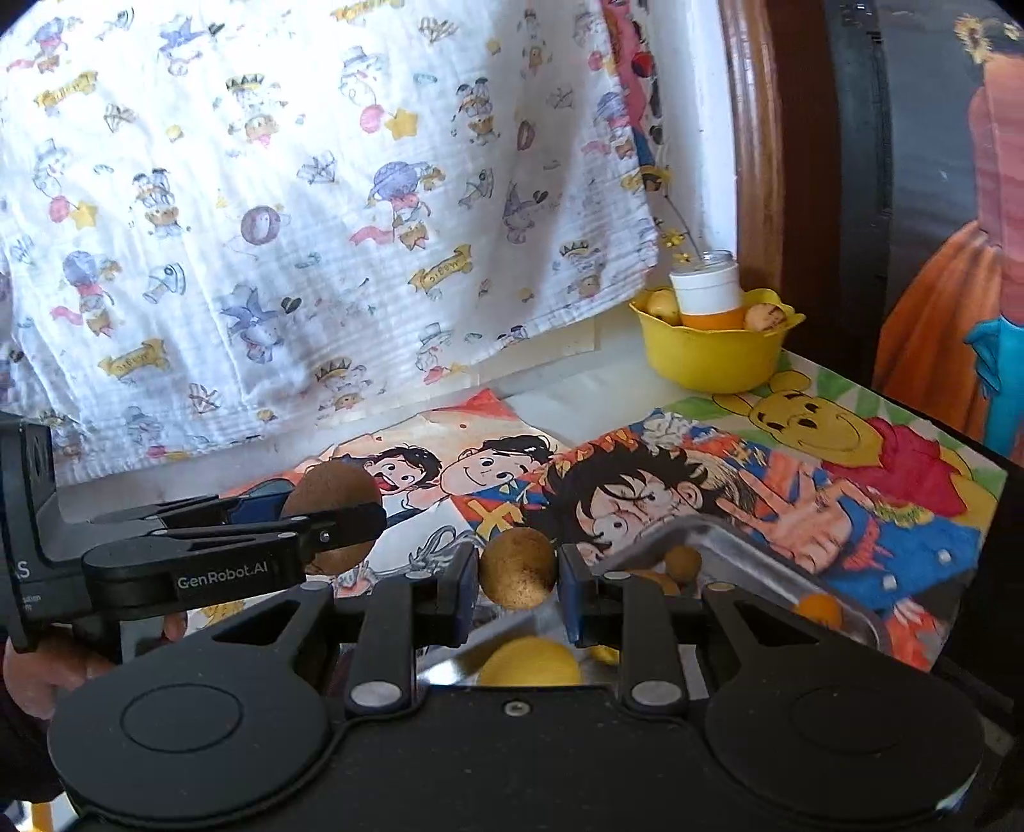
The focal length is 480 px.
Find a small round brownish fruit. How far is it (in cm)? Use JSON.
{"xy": [517, 561], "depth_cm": 13.0}
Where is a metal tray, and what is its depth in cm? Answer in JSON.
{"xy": [730, 555], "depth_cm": 33.2}
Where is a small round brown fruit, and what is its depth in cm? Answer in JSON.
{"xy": [680, 559], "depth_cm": 31.8}
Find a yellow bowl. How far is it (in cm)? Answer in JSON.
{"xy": [698, 359], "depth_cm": 50.7}
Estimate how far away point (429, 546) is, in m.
0.377
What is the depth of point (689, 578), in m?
0.315
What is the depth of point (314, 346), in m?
0.397
